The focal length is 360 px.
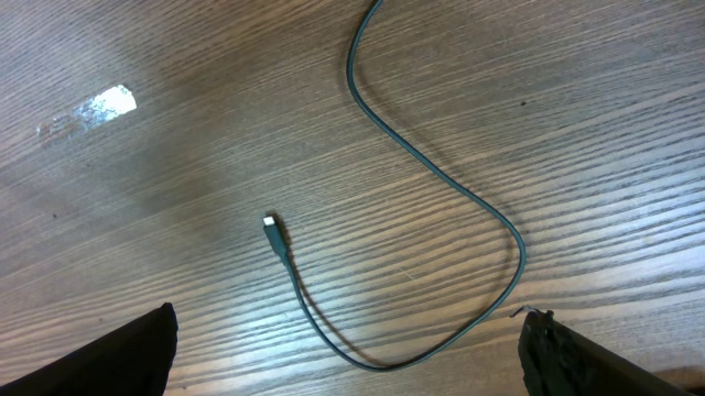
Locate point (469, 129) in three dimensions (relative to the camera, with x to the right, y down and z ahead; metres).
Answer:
(0.076, -0.043, 0.225)

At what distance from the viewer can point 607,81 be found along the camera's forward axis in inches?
8.10

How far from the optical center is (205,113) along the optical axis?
9.58 inches

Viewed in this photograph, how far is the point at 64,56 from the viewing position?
0.243m

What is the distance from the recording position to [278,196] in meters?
0.257

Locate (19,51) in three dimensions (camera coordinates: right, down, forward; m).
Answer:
(-0.229, -0.101, 0.246)

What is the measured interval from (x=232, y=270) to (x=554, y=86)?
0.845 feet

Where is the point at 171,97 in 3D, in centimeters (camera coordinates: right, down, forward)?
(-12.1, -6.8, 24.3)

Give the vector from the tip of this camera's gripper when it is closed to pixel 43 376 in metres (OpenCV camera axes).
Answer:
(-0.051, -0.005, -0.035)

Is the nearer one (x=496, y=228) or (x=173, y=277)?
(x=496, y=228)

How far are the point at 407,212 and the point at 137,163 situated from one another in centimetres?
20.1

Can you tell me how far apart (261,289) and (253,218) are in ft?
0.204

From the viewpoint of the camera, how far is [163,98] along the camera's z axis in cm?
24.4

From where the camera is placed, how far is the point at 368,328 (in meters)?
0.285

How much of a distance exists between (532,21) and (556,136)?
2.74 inches

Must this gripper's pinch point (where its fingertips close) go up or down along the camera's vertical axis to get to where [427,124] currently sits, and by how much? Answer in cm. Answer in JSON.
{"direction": "up", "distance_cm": 8.1}

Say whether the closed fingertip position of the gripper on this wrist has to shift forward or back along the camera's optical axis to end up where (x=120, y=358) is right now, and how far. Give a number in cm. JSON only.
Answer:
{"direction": "back", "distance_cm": 2.3}

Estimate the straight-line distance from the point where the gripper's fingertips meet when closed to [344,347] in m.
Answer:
0.219

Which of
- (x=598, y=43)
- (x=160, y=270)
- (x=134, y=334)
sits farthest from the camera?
(x=160, y=270)

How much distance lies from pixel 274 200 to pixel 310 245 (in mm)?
43

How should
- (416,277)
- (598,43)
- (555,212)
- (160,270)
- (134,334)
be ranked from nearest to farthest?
(134,334) → (598,43) → (555,212) → (416,277) → (160,270)

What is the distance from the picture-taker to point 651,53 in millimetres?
198

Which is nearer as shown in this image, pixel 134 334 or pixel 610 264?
pixel 134 334

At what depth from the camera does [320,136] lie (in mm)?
238

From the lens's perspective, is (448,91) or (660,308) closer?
(448,91)

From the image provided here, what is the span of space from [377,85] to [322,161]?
0.062m

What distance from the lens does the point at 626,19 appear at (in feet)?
0.639
